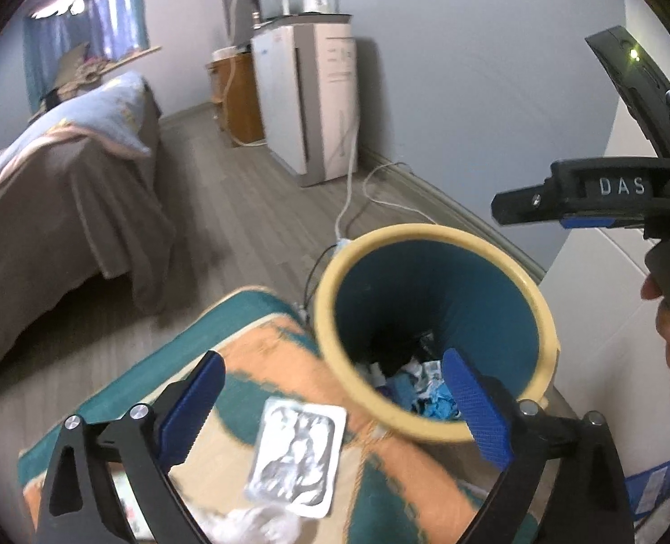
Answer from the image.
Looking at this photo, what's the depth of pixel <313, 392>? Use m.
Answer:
0.226 metres
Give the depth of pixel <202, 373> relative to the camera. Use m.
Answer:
0.088 metres
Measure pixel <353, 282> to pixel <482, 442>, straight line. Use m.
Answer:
0.243 metres
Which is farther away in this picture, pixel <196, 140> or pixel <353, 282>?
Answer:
pixel <196, 140>
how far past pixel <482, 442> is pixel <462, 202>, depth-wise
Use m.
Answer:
0.619 metres
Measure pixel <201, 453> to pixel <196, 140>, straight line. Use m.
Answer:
1.834 metres
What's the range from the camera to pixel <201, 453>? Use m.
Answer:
0.187 metres
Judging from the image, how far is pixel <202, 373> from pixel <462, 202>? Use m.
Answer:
0.751 metres
